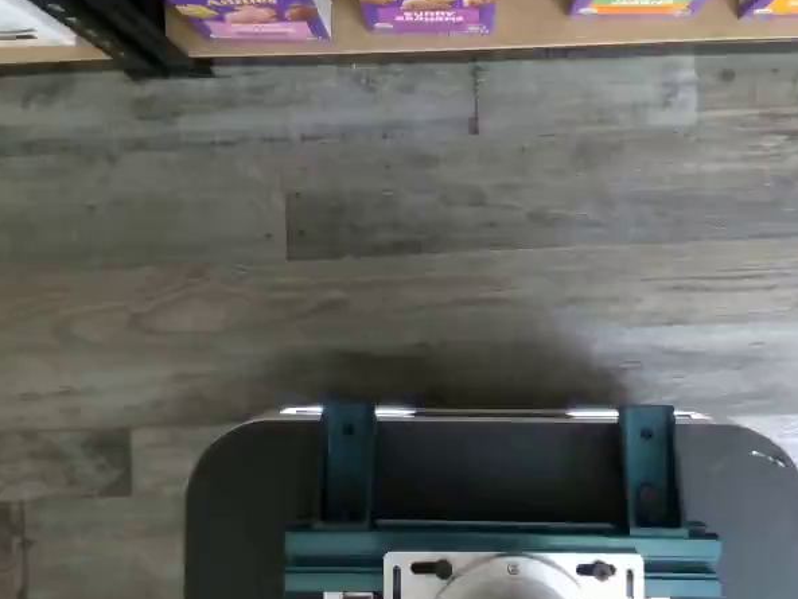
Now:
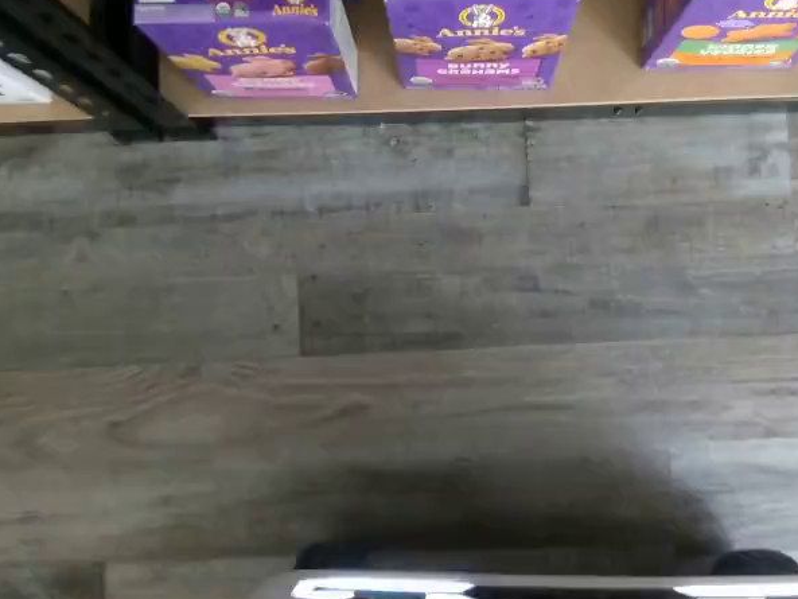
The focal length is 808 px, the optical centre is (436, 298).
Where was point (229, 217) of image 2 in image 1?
[226, 143]
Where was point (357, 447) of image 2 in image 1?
[335, 335]
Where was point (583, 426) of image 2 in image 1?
[521, 316]
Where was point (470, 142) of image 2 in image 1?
[428, 79]
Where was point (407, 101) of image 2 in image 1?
[372, 44]
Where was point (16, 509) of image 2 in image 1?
[55, 385]
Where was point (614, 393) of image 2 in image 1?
[546, 290]
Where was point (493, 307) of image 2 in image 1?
[447, 219]
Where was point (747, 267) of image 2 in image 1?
[658, 185]
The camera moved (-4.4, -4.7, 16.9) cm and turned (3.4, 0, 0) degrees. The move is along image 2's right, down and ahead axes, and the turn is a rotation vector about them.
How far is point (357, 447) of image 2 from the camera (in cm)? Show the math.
In image 1: (335, 335)
Lens distortion: small
With the camera's turn undone = (335, 335) rotated by (-3.4, 0, 0) degrees = (335, 383)
Shift in y = 383 - 447 = -64 px
Pixels from centre = 383 - 298 = 85 px
Depth = (focal length × move down - pixels from centre × move ahead) / shift = (808 × (-4.7) - 85 × 16.9) / (-64) = (-3797.6 - 1436.5) / (-64) = -5234.1 / (-64) = 81.8 cm
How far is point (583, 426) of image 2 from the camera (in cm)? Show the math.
In image 1: (521, 316)
Lens distortion: small
With the camera's turn undone = (521, 316) rotated by (-3.4, 0, 0) degrees = (521, 364)
Shift in x = 521 - 583 = -62 px
Pixels from centre = 521 - 436 = 85 px
Depth = (focal length × move right - pixels from centre × move ahead) / shift = (808 × (-4.4) - 85 × 16.9) / (-62) = (-3555.2 - 1436.5) / (-62) = -4991.7 / (-62) = 80.5 cm
